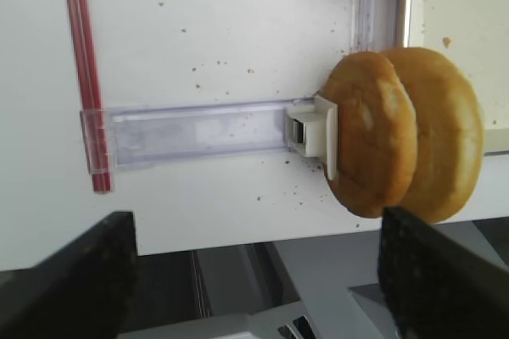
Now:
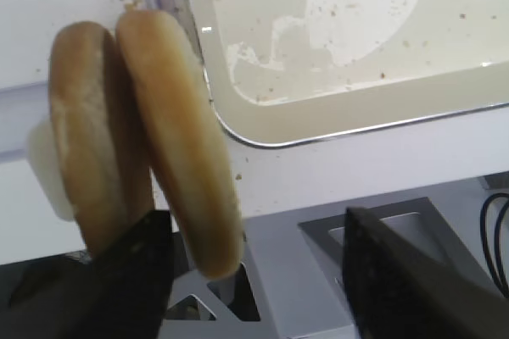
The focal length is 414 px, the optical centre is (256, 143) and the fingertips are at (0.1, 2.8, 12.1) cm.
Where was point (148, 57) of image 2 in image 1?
[439, 62]
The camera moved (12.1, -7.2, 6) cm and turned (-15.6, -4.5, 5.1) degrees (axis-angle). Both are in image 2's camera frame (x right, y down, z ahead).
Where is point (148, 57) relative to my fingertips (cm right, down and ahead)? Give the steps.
Same point in image 1: (439, 62)
Lens distortion: small
Corrected for the turn = (439, 62) rotated by (15.6, 4.5, -5.1) degrees = (487, -92)
Shift in x = 487 - 148 = 339 px
Pixels from centre = 487 - 256 = 231 px
Depth = (focal length * move right - pixels from centre * move ahead) / shift = (414 * 12.1 - 231 * 6) / 339 = (5009.4 - 1386) / 339 = 3623.4 / 339 = 10.7 cm
Right of the camera = (x - centre x) * depth / focal length = (148 - 256) * 10.7 / 414 = -2.8 cm
Down from the camera = (y - centre y) * depth / focal length = (57 - 143) * 10.7 / 414 = -2.2 cm
From the fingertips = (right, down, depth) - fingertips = (-2.8, -2.2, 10.7) - (0.1, 2.8, 12.1) = (-2.9, -5.0, -1.4) cm
Between the fingers? no
